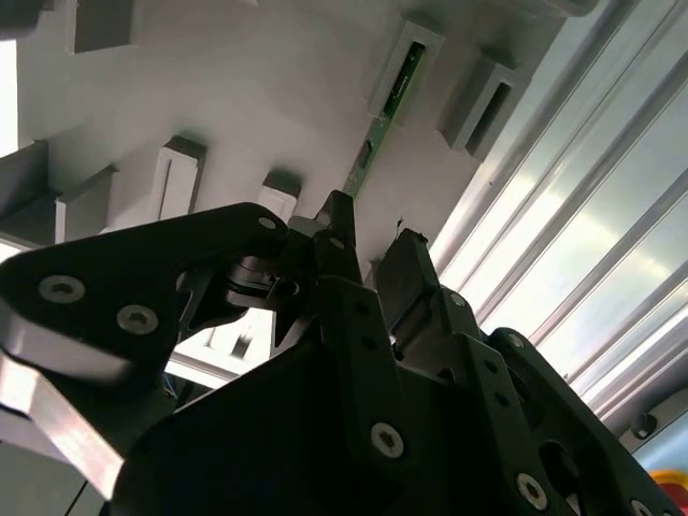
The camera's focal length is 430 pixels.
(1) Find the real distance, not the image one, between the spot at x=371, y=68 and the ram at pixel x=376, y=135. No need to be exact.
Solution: 0.03 metres
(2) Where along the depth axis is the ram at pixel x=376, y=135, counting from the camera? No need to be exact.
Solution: 0.18 metres
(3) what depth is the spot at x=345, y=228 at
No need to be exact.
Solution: 0.13 metres
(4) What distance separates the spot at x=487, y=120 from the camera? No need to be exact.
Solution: 0.17 metres
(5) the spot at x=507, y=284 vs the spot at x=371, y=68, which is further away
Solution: the spot at x=507, y=284
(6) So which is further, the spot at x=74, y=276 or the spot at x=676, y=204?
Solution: the spot at x=676, y=204
